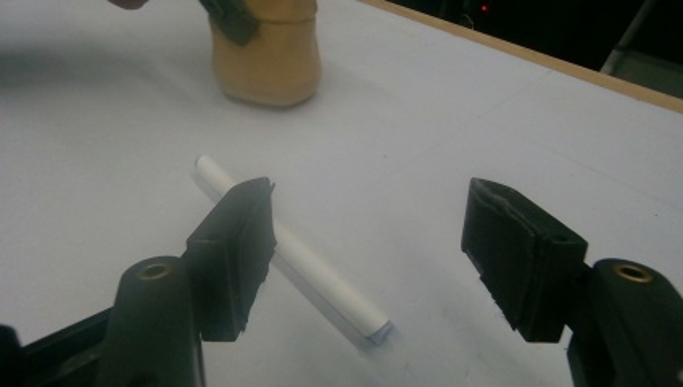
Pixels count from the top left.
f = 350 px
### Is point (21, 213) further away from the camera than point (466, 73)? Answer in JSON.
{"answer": false}

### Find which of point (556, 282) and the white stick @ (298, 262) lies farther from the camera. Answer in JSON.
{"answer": "white stick @ (298, 262)"}

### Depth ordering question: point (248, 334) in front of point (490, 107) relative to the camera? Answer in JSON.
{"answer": true}

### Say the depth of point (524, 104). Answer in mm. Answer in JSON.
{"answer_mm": 306}

